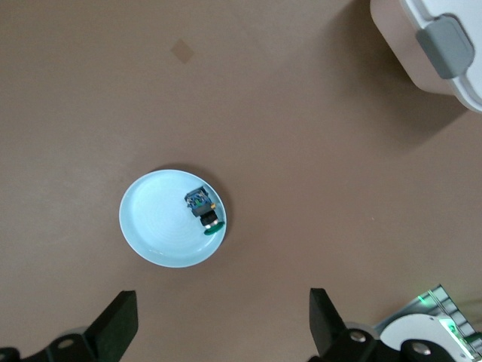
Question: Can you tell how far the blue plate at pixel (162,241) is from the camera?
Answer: 0.532 m.

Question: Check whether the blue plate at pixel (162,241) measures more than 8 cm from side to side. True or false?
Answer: True.

